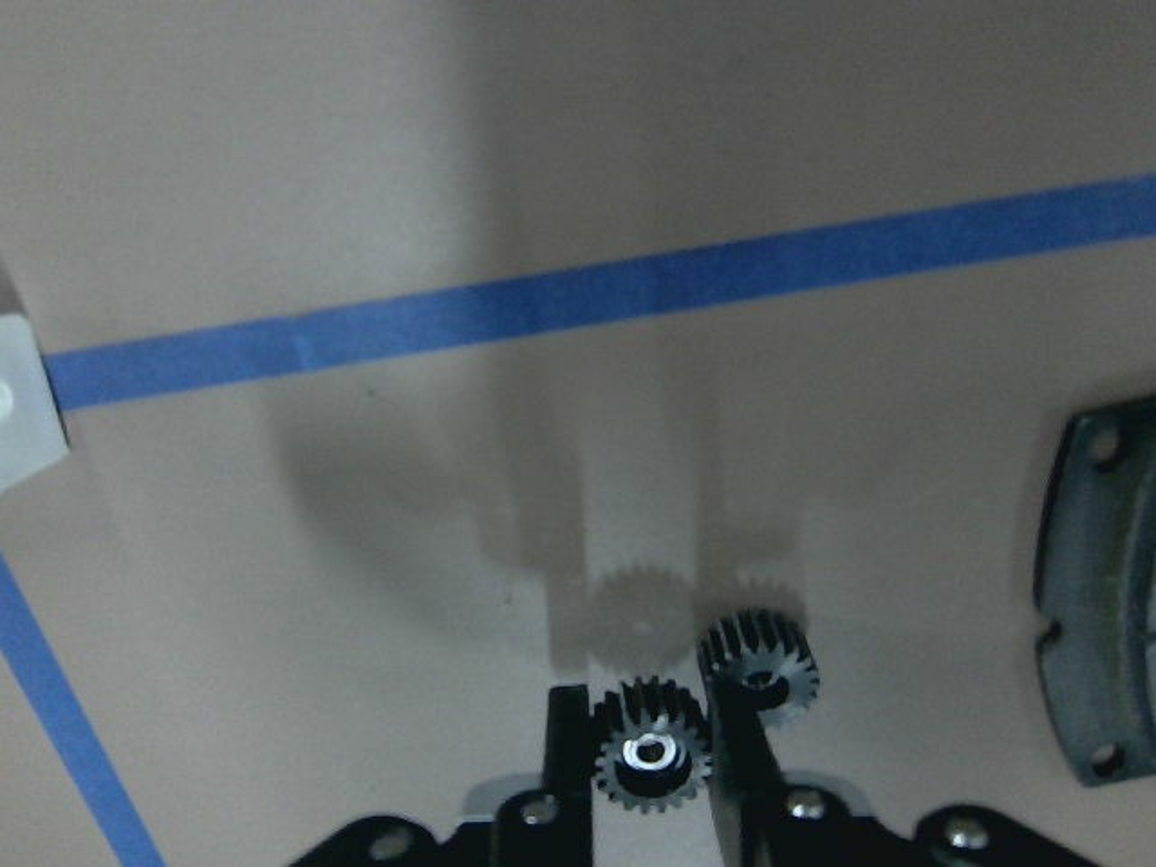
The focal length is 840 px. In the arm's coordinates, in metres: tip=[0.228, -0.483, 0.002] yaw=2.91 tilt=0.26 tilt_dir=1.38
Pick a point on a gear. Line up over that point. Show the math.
Gear: at (652, 763)
Going straight down, the gripper lands at: (647, 737)
Error right in the image ≈ 0.001 m
Error up in the image ≈ 0.000 m
Image right, in the arm's axes = (cos(yaw), sin(yaw)) = (cos(2.91), sin(2.91)) = (-0.973, 0.230)
Image up, in the arm's axes = (-sin(yaw), cos(yaw)) = (-0.230, -0.973)
Move = error right * image right + error up * image up = 0.001 * (-0.973, 0.230) + 0.000 * (-0.230, -0.973) = (-0.001, 0.000) m
New position = tip + move = (0.228, -0.483) + (-0.001, 0.000) = (0.227, -0.483) m
Distance to move = sqrt((-0.001)^2 + 0.000^2) = 0.001 m
Lined up to begin with (within 0.02 m)? 0.001 < 0.02, so yes
